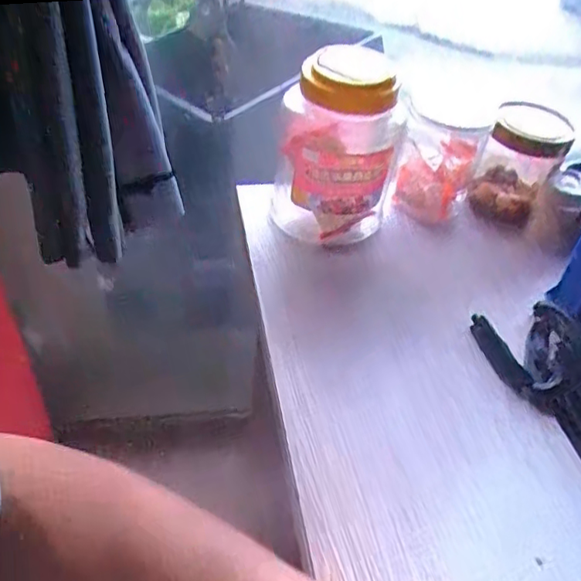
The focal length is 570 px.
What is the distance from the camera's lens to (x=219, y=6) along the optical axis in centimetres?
79.1

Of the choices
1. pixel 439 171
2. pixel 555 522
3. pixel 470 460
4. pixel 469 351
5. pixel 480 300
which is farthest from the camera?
pixel 439 171

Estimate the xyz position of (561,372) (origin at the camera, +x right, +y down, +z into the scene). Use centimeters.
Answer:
(21.7, 6.5, 45.4)

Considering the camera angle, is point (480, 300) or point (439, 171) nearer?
point (480, 300)

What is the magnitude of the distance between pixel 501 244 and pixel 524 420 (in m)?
0.213

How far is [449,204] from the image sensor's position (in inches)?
23.80

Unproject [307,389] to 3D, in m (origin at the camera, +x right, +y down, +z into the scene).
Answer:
(0.014, 0.078, 0.446)

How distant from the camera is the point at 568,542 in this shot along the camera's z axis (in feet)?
1.223

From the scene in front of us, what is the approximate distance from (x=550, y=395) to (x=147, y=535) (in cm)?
32.1

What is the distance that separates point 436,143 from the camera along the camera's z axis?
1.976 feet

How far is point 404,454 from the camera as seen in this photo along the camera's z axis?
423mm

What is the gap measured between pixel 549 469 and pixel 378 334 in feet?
0.585

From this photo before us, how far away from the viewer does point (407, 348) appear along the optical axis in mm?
506

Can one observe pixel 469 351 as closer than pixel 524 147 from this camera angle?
Yes

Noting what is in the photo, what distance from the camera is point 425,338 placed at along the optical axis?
51.0cm

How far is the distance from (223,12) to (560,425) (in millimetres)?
708

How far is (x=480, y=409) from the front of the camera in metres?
0.451

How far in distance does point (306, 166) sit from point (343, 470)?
259mm

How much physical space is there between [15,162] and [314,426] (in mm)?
485

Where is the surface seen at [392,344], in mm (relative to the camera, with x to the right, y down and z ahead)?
(92, 49, 510)

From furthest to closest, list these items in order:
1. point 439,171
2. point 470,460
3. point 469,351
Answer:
point 439,171 > point 469,351 > point 470,460

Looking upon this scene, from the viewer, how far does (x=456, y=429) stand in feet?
1.447

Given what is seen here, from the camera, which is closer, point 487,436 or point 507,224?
point 487,436
